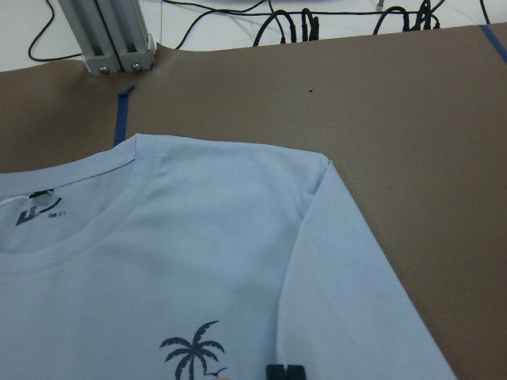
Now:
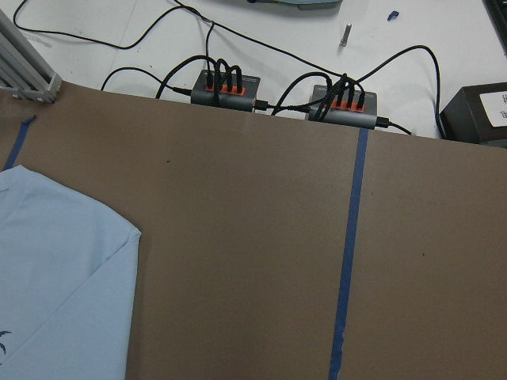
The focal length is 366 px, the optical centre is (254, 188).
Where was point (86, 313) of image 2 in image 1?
[311, 261]
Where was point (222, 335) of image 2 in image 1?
[489, 231]
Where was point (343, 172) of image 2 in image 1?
[490, 59]
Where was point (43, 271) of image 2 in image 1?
[226, 232]
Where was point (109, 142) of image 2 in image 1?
[235, 90]
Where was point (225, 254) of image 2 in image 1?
[432, 154]
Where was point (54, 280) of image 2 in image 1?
[246, 238]
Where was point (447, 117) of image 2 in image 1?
out of view
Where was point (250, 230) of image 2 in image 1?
[442, 126]
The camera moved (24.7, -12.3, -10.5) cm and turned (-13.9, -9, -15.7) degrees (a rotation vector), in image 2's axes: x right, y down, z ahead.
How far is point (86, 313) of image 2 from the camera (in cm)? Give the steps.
Same point in image 1: (311, 261)
Lens distortion: small
Corrected for the turn = (311, 261) rotated by (13.9, 9, 15.7) degrees = (359, 194)
Parallax in x = 359 - 86 = 273 px
Pixels from centre = 359 - 254 = 105 px
Depth = (focal length · move right - pixels from centre · move ahead) / parallax = (366 · 24.7 - 105 · (-10.5)) / 273 = (9040.2 - (-1102.5)) / 273 = 10142.7 / 273 = 37.2 cm
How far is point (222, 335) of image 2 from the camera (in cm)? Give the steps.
Same point in image 1: (489, 231)
Lens distortion: small
Corrected for the turn = (489, 231) rotated by (13.9, 9, 15.7) degrees = (562, 219)
Parallax in x = 562 - 222 = 340 px
Pixels from centre = 562 - 254 = 308 px
Depth = (focal length · move right - pixels from centre · move ahead) / parallax = (366 · 24.7 - 308 · (-10.5)) / 340 = (9040.2 - (-3234)) / 340 = 12274.2 / 340 = 36.1 cm
